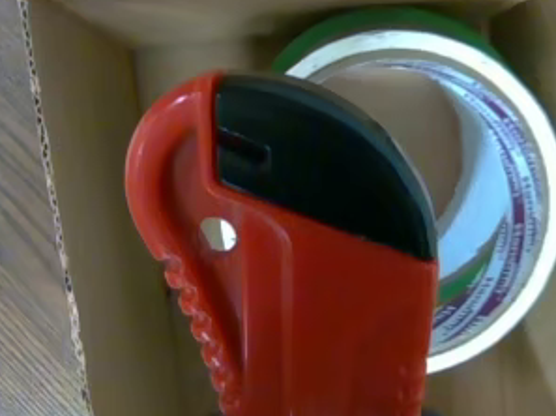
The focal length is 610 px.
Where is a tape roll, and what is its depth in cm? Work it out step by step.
Pixel: (371, 49)
Edges: (368, 9), (524, 315)
Apparent span = √((524 - 368)² + (315 - 9)²) = 343 px
Actual span ≈ 9.1 cm
Depth = focal length · actual span / apparent span = 610 · 9.1 / 343 = 16.2 cm
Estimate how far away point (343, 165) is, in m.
0.07
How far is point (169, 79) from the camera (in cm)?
21.3
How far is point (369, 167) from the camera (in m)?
0.07
